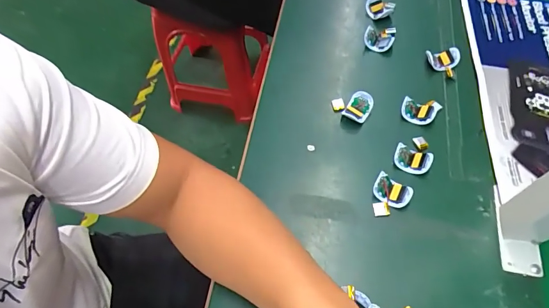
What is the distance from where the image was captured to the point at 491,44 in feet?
1.772

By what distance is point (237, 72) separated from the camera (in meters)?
1.200

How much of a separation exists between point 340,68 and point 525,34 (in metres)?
0.287

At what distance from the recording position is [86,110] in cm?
29.5

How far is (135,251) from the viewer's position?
1.839 feet

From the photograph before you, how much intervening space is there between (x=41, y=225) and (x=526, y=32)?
66.9 cm

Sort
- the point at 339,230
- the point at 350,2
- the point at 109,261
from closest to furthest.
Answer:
the point at 339,230 < the point at 109,261 < the point at 350,2

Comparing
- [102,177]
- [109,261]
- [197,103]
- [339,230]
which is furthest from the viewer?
[197,103]

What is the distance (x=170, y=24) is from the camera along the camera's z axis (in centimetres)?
107.2

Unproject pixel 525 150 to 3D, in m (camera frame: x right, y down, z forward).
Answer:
(0.307, -0.004, 0.446)

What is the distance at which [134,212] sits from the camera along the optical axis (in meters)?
0.384

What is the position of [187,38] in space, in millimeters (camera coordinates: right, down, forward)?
(-346, -464, 1457)

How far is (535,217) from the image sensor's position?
34.0 cm

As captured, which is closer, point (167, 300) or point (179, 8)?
point (167, 300)

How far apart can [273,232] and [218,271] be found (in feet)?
0.217

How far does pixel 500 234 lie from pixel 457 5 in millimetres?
374

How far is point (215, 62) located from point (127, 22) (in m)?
0.435

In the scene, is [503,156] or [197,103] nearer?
[503,156]

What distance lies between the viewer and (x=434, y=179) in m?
0.438

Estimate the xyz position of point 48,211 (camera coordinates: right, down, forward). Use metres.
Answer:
(-0.181, 0.046, 0.292)

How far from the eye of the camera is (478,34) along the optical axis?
0.542 metres

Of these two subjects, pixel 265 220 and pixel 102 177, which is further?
pixel 265 220

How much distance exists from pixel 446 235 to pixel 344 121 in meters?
0.185
